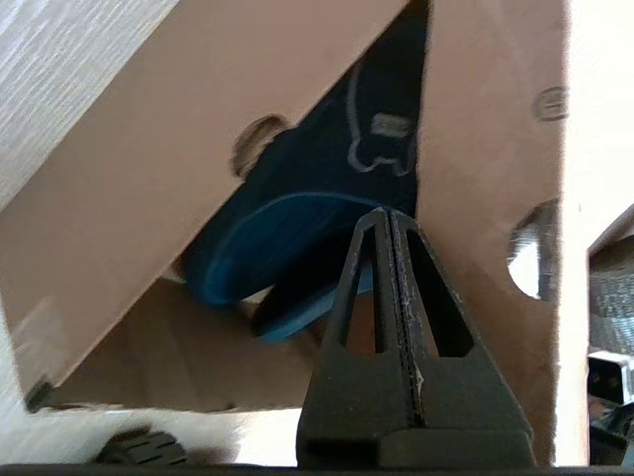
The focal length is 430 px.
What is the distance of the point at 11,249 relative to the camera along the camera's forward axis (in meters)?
0.218

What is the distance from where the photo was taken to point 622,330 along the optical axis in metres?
0.792

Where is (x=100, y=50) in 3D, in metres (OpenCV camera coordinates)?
(-0.104, -0.090, 0.215)

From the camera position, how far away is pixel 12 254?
0.709 ft

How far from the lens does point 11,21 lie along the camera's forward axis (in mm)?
192

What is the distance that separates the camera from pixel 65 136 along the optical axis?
22.6 centimetres

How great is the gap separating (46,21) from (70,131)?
0.050m

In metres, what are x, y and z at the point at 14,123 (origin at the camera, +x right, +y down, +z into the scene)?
(-0.144, -0.054, 0.216)

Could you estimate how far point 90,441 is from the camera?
0.417 m

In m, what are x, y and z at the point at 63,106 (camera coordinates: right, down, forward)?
(-0.125, -0.065, 0.223)

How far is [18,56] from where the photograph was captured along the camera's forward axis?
20.0cm

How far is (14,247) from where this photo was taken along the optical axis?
218 mm

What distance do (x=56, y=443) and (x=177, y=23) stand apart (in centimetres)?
37.3

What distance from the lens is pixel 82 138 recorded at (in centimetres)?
21.7
